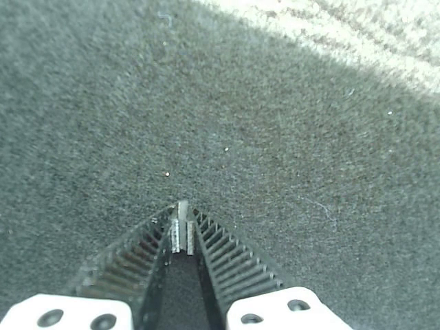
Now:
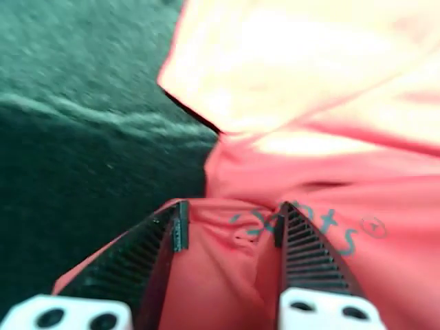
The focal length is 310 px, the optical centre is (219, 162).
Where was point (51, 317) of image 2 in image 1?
on the gripper
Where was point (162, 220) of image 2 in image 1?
on the gripper
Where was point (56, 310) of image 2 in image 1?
on the gripper
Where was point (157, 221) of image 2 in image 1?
on the gripper
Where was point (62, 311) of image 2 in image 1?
on the gripper
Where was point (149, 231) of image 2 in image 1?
on the gripper
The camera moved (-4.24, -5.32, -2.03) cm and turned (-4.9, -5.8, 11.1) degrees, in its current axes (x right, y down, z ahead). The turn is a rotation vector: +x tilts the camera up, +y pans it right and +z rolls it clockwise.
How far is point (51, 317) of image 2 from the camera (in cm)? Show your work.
Same point in image 1: it moves with the camera, so can't triangulate
Depth by eye ≈ 7.0 cm
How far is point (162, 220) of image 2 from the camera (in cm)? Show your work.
Same point in image 1: it moves with the camera, so can't triangulate
Depth by eye ≈ 11.8 cm
